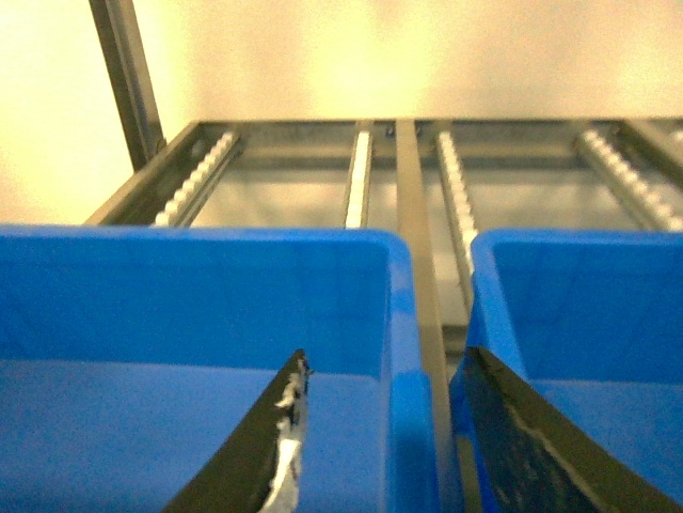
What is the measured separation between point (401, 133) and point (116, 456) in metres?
0.694

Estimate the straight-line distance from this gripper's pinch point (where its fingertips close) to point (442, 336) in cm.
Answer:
33.4

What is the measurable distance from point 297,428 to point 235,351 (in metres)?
0.319

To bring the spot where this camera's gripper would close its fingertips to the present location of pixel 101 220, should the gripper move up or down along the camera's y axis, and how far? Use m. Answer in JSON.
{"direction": "up", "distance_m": 0.095}

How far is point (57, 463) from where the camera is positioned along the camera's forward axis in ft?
1.150

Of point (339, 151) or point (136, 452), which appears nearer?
point (136, 452)

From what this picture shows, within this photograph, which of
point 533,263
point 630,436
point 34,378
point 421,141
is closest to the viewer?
point 533,263

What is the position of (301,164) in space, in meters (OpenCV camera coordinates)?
(-0.109, -0.223, 0.913)

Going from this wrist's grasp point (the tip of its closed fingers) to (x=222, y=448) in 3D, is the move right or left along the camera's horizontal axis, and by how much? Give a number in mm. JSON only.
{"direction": "left", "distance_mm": 30}

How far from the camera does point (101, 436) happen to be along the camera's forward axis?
0.365 metres

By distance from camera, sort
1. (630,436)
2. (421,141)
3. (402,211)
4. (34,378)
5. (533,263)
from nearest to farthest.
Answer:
(533,263) < (630,436) < (34,378) < (402,211) < (421,141)

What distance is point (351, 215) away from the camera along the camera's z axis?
0.678m

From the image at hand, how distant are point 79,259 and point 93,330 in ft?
0.284

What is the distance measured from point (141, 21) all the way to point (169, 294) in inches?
28.74

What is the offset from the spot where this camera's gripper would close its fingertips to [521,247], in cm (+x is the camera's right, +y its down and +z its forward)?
(10.8, -3.8, 19.8)

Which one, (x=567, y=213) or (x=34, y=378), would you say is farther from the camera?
(x=567, y=213)

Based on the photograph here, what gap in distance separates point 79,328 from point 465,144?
772mm

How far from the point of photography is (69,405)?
1.266 feet

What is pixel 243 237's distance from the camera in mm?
309

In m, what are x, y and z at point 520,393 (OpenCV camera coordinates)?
(0.031, 0.023, 0.081)

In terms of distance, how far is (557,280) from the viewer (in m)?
0.315

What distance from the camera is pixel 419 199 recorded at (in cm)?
64.7

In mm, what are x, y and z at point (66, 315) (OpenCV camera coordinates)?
(-252, 41, 376)

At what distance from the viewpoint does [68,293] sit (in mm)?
358

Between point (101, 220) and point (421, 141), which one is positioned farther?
point (421, 141)

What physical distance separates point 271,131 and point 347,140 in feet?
0.530

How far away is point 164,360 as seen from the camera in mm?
407
